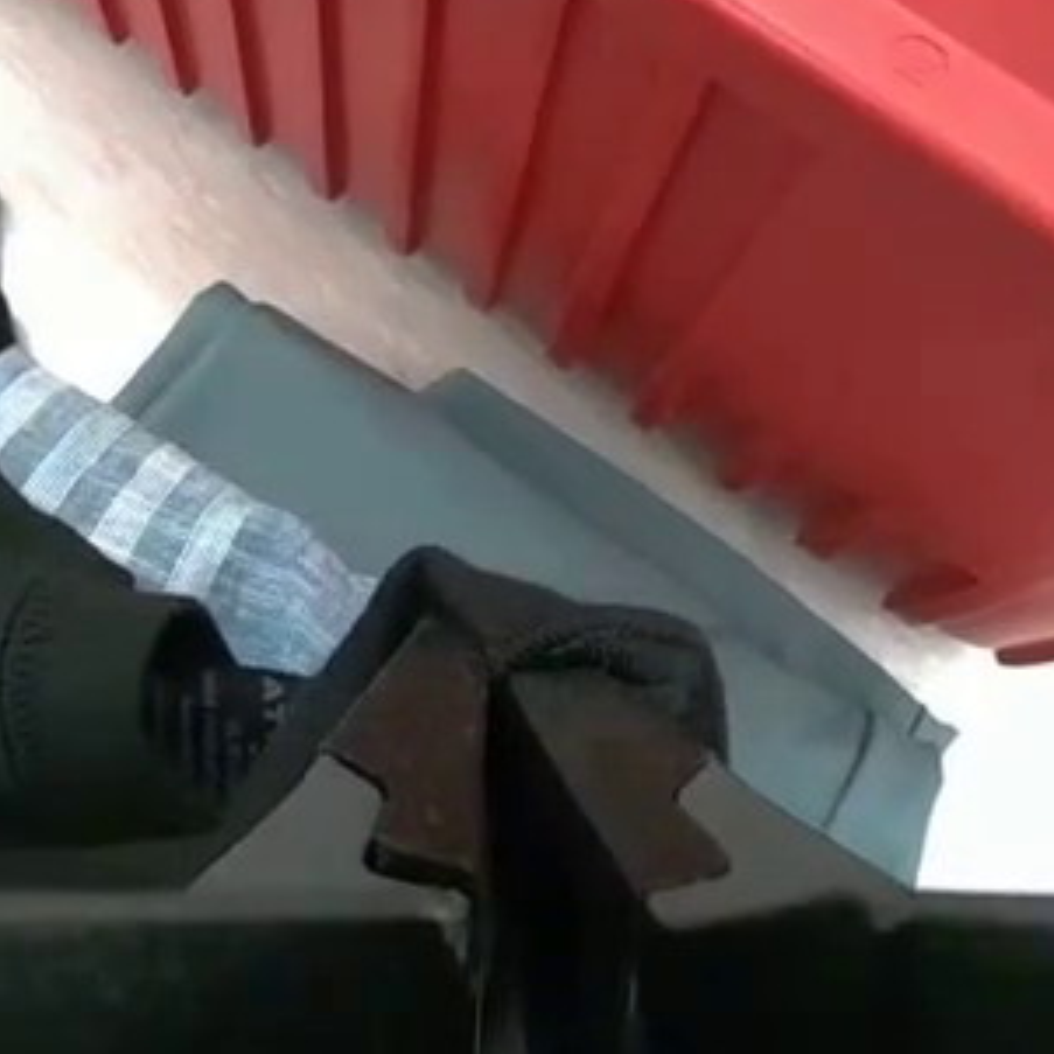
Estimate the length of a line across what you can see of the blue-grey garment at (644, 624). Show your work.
True span ≈ 26.3 cm
Edge pixels: (158, 349), (938, 790)
Span in the image = √((938 − 158)² + (790 − 349)²) = 896 px
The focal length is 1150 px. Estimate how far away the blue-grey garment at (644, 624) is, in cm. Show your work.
Distance from the camera = focal length × true span ÷ span in the image = 1150 × 26.3 ÷ 896 = 33.8 cm
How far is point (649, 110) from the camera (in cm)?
22.3
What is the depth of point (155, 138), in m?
0.410
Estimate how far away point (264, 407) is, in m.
0.339
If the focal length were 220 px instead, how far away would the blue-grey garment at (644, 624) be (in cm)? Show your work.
Distance from the camera = focal length × true span ÷ span in the image = 220 × 26.3 ÷ 896 = 6.5 cm
